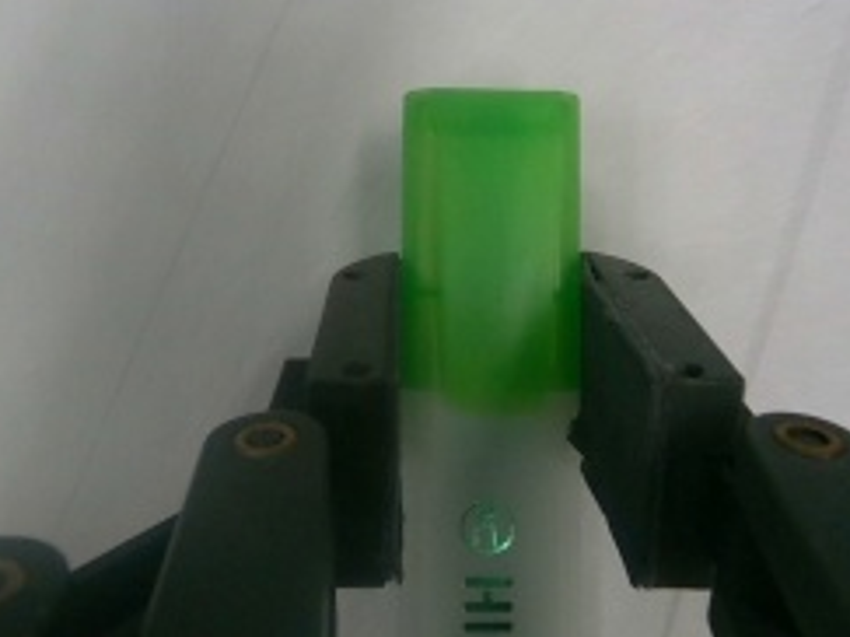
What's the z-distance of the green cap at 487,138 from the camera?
The camera sees the green cap at 487,138 at a depth of 8.9 cm.
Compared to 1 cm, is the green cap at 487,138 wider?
yes
